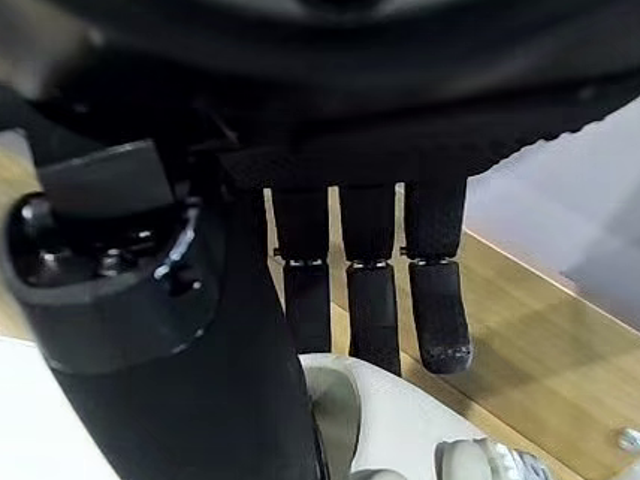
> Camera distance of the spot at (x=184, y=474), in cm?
6.3 cm
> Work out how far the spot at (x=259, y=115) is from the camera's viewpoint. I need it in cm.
6.0 cm
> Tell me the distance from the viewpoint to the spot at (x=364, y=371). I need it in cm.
8.6 cm
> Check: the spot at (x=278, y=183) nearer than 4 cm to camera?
No
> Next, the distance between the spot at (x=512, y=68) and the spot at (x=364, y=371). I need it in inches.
2.2 in
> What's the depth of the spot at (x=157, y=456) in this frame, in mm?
61 mm
